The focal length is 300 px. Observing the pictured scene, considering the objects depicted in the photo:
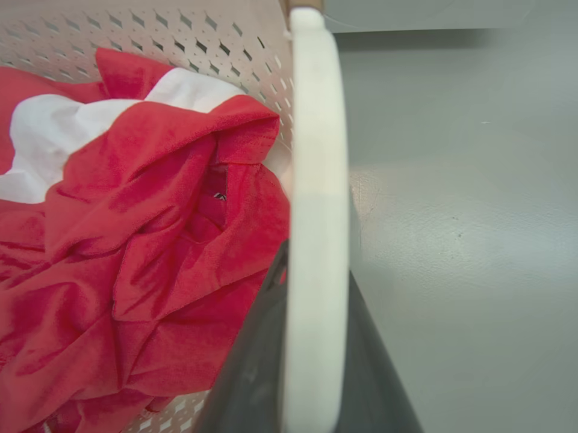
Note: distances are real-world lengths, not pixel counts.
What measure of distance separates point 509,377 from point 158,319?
208 mm

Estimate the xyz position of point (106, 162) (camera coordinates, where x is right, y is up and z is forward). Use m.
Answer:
(-0.098, 0.029, 0.173)

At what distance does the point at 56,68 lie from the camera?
0.708ft

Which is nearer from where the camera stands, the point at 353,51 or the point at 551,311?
the point at 551,311

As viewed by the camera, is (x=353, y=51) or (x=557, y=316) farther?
(x=353, y=51)

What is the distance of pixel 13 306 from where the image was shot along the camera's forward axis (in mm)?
152

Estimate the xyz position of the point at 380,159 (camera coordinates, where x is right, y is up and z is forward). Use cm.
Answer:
(6.3, 4.0, 20.4)

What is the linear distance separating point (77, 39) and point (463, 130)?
247 mm

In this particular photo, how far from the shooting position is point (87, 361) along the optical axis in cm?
14.1

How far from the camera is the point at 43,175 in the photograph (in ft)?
0.630

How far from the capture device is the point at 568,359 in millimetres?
155

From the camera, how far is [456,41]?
0.663ft

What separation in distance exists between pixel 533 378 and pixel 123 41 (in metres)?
0.320

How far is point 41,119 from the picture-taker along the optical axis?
0.600 ft

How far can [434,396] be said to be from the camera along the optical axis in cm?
17.3

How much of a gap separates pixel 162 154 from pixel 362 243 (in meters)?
0.130

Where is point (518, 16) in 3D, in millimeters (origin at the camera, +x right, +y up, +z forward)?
(155, 137, 192)

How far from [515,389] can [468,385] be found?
2.8cm

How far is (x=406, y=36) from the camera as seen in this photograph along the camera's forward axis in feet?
0.700

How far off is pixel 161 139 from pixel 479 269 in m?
0.202
